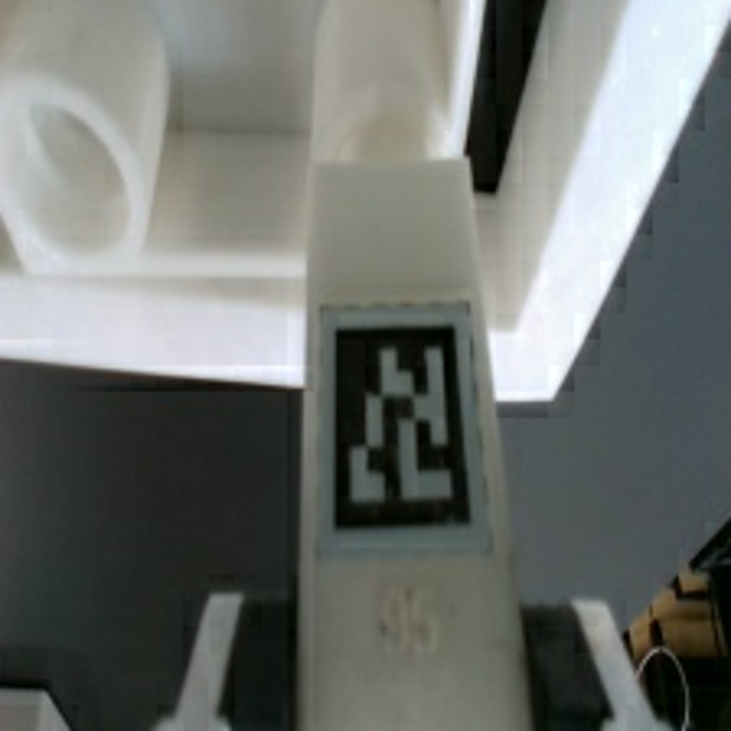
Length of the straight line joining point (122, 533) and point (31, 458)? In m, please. 0.047
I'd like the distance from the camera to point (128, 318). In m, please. 0.133
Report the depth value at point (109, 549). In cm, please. 25.9
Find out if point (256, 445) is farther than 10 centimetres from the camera yep
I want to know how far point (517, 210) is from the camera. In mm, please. 140
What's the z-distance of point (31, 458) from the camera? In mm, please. 218
